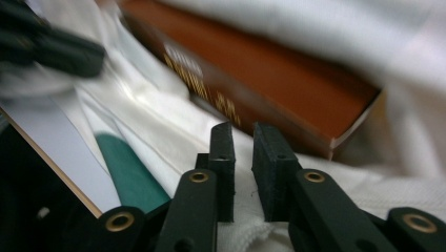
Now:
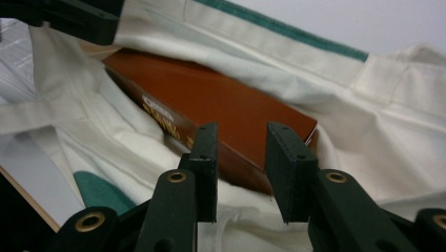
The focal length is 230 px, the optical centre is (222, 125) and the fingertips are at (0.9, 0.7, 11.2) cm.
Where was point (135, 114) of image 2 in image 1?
[156, 71]
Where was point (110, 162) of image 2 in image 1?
[133, 130]
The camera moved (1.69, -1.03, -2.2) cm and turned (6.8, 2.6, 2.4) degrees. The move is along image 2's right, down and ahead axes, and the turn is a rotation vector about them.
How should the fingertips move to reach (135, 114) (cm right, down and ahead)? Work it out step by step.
In image 1: (156, 71)
Lens distortion: small, but the parallax is too slight for a reliable depth
Estimated depth ≈ 20.3 cm
Right of the camera = (x − centre x) × depth / focal length = (135 − 222) × 20.3 / 230 = -7.7 cm
Down from the camera = (y − centre y) × depth / focal length = (114 − 125) × 20.3 / 230 = -1.0 cm
Offset = (right, down, depth) − fingertips = (-7.7, -1.0, 20.3) − (0.9, 0.7, 11.2) = (-8.6, -1.7, 9.1) cm
Would closing now pinch that exact spot? no
